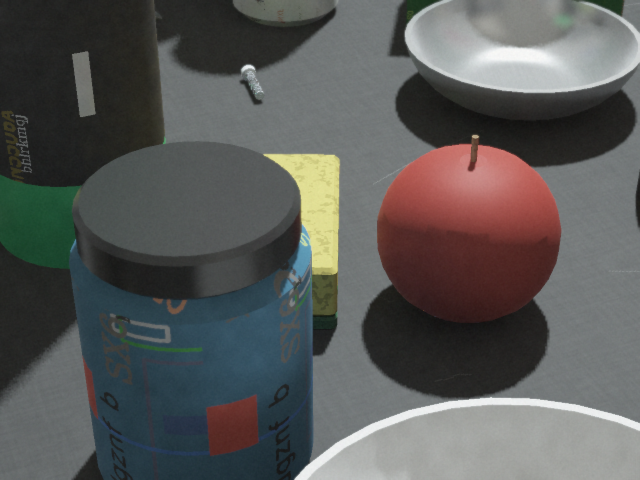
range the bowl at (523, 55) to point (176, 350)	0.37 m
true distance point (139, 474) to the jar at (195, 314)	0.07 m
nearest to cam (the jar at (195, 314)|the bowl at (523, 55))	the jar
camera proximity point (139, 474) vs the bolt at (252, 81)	point (139, 474)
